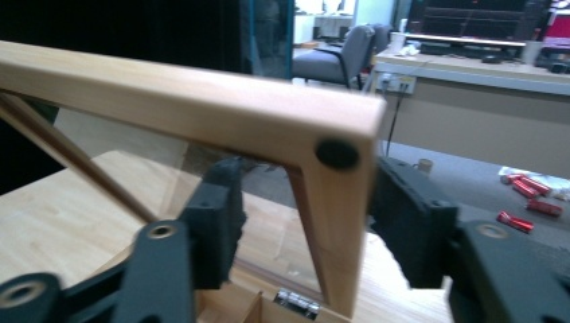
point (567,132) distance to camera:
120 cm
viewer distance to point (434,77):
130 cm
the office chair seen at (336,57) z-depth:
308 cm
